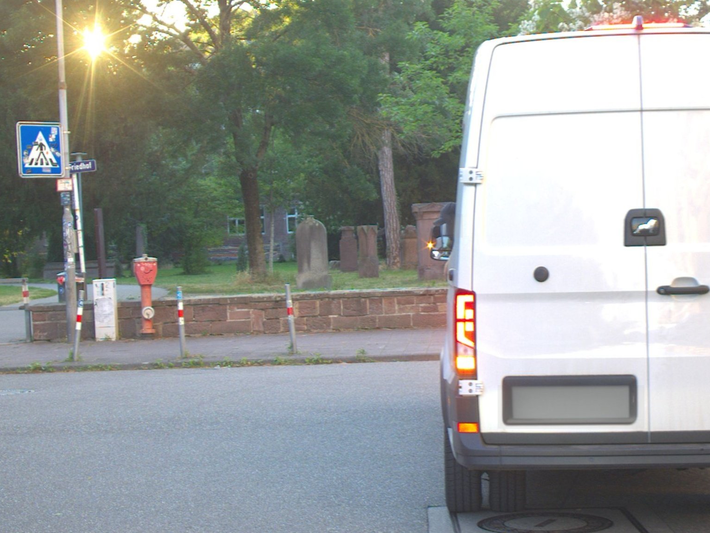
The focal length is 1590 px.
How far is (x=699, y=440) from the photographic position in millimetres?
7637

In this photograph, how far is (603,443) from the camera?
7.69 m

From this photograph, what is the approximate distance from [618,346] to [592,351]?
0.42 feet

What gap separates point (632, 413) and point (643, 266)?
27.8 inches

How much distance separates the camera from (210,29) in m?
50.4

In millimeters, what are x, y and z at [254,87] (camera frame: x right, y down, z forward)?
(-2477, -4373, 39189)

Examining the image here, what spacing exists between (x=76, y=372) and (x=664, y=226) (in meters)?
14.6

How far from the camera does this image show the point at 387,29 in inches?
1718

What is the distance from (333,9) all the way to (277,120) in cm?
789

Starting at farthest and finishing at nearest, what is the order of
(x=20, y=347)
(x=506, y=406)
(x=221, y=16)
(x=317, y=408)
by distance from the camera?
(x=221, y=16), (x=20, y=347), (x=317, y=408), (x=506, y=406)

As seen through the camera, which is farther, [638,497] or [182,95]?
[182,95]

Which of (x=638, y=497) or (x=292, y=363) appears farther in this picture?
(x=292, y=363)

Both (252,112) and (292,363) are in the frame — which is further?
(252,112)

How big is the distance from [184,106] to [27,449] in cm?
2860

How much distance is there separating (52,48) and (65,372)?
20065mm

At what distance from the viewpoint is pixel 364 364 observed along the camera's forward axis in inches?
797

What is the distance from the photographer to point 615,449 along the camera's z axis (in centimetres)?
772

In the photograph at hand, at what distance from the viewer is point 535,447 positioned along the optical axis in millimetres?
7795

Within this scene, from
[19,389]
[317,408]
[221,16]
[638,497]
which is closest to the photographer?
[638,497]

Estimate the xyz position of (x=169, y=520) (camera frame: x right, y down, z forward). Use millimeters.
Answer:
(-1035, 1405, 8901)

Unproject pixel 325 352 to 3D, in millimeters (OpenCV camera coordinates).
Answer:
(-392, 1157, 21588)

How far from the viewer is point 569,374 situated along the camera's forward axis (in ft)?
25.3

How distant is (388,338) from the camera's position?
915 inches
